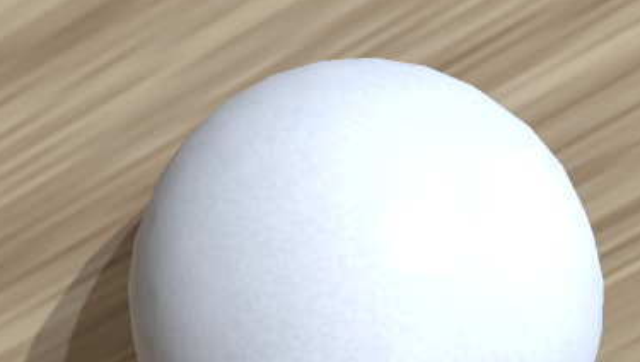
**depth check: the ball seen at x=366, y=297 beyond point x=45, y=16? (yes/no)**
no

**Distance from the ball seen at x=366, y=297 to point x=418, y=58?**
6.9 centimetres

**Checking: how far is point x=463, y=137 from my camera right now?**
10.3 centimetres

**Depth of point x=558, y=21 from the viewer?**
15.1 centimetres

**Need depth of point x=418, y=58 from the camera.**
15.1 centimetres

**Taking depth into account, what's the distance between point x=45, y=16 and point x=463, y=137?**
8.1 centimetres

